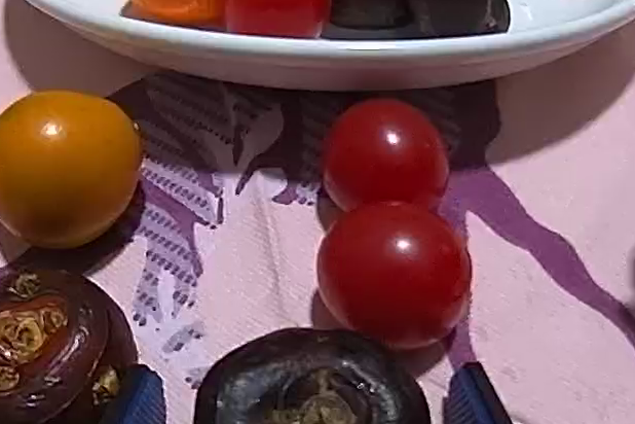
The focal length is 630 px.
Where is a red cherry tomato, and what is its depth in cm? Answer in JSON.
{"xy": [396, 272], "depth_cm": 11.7}
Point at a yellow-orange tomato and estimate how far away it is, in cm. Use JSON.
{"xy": [59, 155], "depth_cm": 13.1}
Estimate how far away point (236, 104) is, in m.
0.18
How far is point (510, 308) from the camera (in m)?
0.14
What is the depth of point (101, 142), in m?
0.14
